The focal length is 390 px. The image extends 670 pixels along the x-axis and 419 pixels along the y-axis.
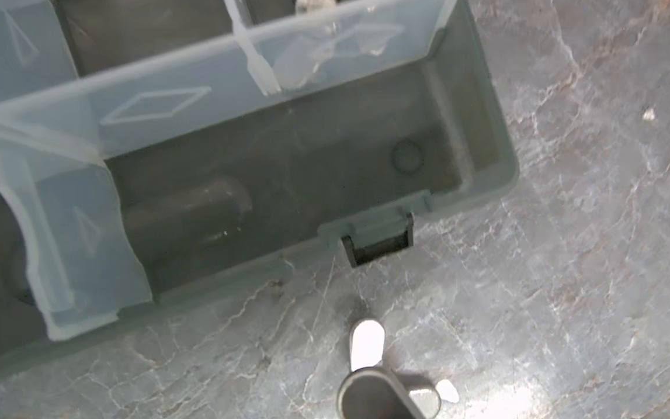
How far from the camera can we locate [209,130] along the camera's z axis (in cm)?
18.1

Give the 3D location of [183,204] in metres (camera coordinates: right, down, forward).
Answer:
(-0.061, -0.001, 0.179)

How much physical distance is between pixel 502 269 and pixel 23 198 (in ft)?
0.572

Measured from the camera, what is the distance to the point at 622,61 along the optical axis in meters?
0.177

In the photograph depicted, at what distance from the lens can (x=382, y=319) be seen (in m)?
0.173

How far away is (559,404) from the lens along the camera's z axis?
0.167 metres

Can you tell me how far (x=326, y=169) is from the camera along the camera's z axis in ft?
0.582

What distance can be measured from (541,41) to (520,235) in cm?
8.9

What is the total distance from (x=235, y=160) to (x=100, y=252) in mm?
58

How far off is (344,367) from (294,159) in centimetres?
8.9

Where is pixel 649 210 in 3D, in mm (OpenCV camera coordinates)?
(157, 0, 171)

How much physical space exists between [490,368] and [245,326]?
112mm

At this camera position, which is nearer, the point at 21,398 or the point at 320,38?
the point at 320,38

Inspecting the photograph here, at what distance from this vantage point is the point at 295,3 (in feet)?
0.585

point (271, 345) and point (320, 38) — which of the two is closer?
point (320, 38)

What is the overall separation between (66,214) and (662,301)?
25.3cm

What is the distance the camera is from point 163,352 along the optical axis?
177mm

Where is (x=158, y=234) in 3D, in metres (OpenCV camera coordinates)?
(-0.071, 0.011, 0.179)

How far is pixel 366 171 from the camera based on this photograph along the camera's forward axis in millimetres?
176

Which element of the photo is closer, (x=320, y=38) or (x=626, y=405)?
(x=320, y=38)

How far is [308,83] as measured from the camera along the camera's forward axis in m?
0.167
